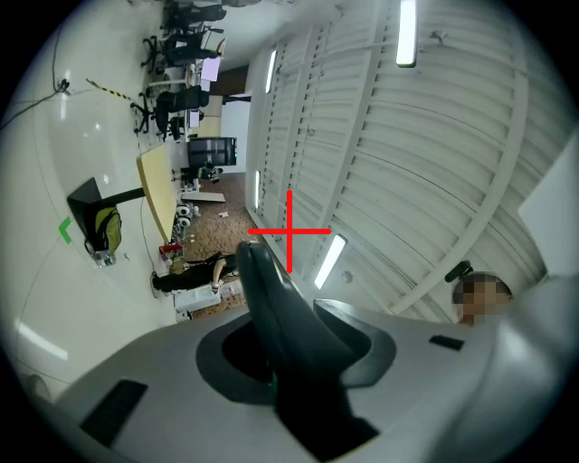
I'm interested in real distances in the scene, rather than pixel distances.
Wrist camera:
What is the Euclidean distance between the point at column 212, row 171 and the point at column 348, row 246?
14.3 feet
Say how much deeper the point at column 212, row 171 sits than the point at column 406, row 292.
7.6 feet
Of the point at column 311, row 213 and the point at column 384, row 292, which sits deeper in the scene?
the point at column 311, row 213
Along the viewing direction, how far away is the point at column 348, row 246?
7.1 feet
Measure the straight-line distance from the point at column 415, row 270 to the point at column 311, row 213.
6.7 feet
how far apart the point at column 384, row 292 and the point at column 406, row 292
1.1 feet
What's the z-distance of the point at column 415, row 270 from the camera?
4.3 feet
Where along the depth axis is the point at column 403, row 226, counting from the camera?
4.6 feet
